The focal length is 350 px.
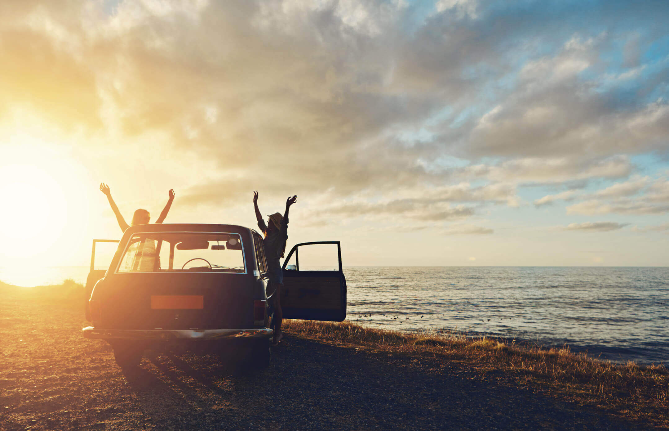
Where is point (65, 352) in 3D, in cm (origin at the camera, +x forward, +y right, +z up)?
(638, -488, -248)

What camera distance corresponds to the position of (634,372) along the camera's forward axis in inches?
261

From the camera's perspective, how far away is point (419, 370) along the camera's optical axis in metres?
5.74

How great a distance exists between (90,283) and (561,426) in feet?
21.9

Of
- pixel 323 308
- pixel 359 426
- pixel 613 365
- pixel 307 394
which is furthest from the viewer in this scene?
pixel 613 365

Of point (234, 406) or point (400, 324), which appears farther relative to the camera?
point (400, 324)

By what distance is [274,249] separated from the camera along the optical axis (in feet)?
22.2

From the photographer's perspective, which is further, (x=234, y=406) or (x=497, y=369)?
(x=497, y=369)

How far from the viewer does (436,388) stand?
482 cm

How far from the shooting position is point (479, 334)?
1812 centimetres

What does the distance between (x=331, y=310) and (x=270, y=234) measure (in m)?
1.99

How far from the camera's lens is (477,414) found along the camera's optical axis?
155 inches

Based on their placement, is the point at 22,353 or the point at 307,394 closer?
the point at 307,394

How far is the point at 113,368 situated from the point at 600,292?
2454 inches

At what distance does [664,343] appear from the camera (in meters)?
18.2

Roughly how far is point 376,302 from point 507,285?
39892mm

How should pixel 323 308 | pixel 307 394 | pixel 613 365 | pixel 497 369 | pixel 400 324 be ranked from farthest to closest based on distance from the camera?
pixel 400 324 → pixel 613 365 → pixel 323 308 → pixel 497 369 → pixel 307 394

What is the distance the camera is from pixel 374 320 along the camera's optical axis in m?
21.7

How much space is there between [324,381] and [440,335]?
8682 millimetres

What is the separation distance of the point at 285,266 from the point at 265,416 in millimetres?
3846

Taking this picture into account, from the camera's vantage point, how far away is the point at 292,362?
19.6 feet

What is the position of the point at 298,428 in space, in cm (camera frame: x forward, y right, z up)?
(341, -35, -206)

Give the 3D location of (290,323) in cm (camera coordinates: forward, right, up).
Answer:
(1039, -131, -318)
